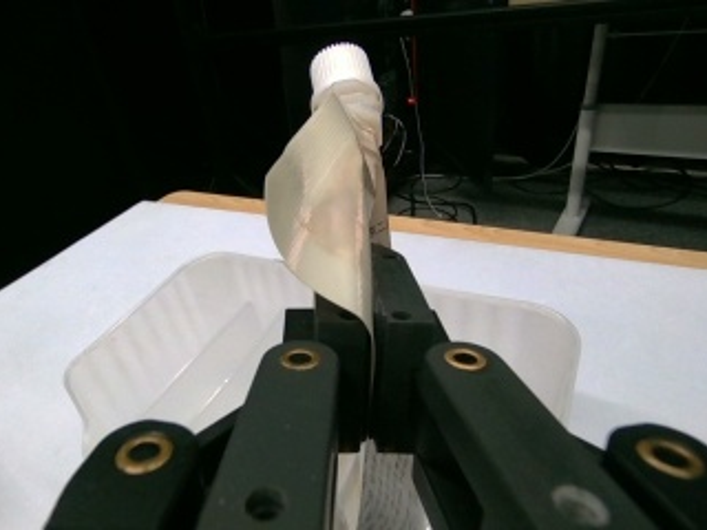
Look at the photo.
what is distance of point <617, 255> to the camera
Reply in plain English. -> 16.7 inches.
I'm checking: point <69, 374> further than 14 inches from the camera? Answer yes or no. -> no
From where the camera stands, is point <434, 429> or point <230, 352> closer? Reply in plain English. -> Point <434, 429> is closest.
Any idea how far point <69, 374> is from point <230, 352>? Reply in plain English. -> About 3.5 inches.
